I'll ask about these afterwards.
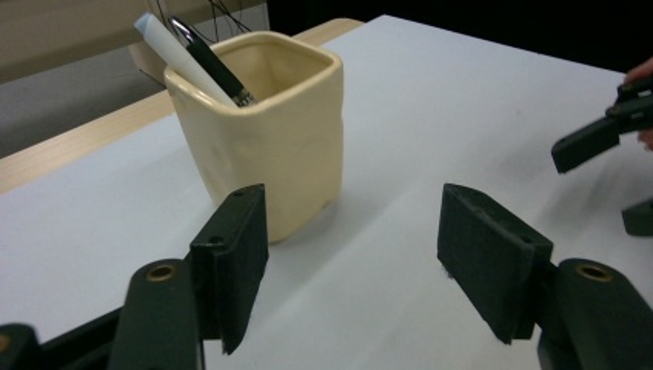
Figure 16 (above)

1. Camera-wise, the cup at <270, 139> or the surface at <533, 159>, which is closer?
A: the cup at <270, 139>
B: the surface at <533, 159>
A
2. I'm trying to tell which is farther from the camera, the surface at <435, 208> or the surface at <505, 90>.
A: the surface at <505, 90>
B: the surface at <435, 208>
A
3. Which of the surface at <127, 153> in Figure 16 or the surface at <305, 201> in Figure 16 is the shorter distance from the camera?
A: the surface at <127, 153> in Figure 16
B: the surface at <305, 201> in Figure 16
B
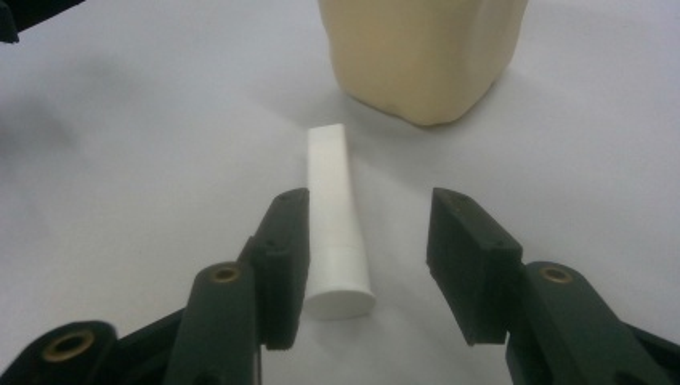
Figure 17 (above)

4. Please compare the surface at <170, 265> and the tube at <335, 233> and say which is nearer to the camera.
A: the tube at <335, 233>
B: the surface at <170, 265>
A
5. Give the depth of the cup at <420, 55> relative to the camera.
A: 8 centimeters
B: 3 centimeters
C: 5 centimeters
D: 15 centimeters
D
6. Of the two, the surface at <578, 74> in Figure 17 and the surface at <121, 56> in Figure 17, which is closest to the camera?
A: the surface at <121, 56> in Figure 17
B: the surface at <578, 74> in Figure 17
B
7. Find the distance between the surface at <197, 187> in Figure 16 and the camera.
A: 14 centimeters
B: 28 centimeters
B
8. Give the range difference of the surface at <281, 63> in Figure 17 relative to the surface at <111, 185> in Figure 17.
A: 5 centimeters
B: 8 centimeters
A
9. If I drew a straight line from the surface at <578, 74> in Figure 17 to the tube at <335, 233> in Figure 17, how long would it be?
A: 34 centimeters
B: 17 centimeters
B
